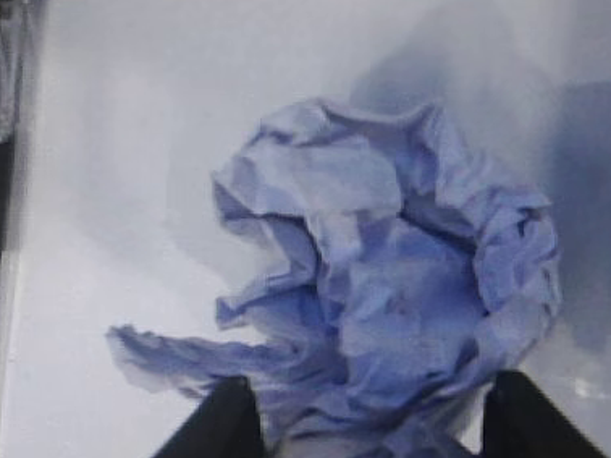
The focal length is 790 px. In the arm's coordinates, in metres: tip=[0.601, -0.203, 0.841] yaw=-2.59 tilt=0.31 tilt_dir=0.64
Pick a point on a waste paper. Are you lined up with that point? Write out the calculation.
Waste paper: pixel (395, 309)
Going straight down, the gripper lands at: (365, 396)
Offset right in the image ≈ 0.003 m
Offset up in the image ≈ 0.013 m
Image right, in the arm's axes = (cos(yaw), sin(yaw)) = (cos(-2.59), sin(-2.59)) = (-0.852, -0.524)
Image up, in the arm's axes = (-sin(yaw), cos(yaw)) = (0.524, -0.852)
Move = offset right × image right + offset up × image up = 0.003 × (-0.852, -0.524) + 0.013 × (0.524, -0.852) = (0.004, -0.013) m
New position = tip + move = (0.601, -0.203) + (0.004, -0.013) = (0.605, -0.216) m
Distance to move = √(0.004² + (-0.013)²) = 0.014 m
Lined up (within 0.02 m)? 0.014 < 0.02, so yes
